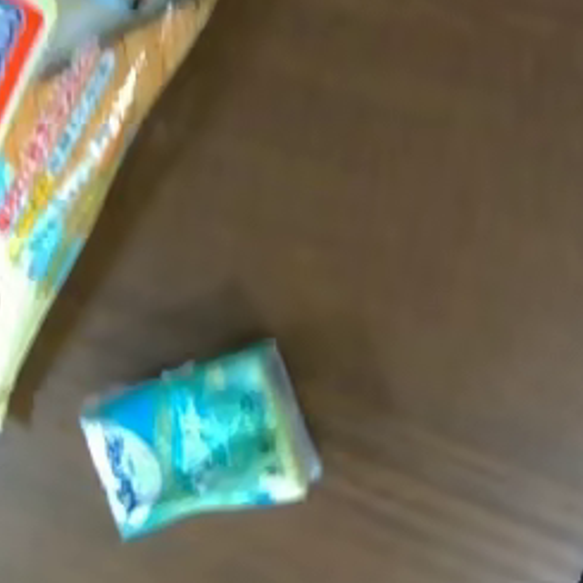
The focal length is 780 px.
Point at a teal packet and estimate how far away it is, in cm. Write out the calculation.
Pixel: (201, 441)
Edges: (98, 477), (300, 414)
Apparent size = sqrt((300 - 98)**2 + (477 - 414)**2) = 212 px
Real size ~ 7.5 cm
Depth = focal length * real size / apparent size = 780 * 7.5 / 212 = 27.6 cm
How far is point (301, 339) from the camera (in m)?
0.275
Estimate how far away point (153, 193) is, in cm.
28.3
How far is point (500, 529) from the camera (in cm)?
26.4
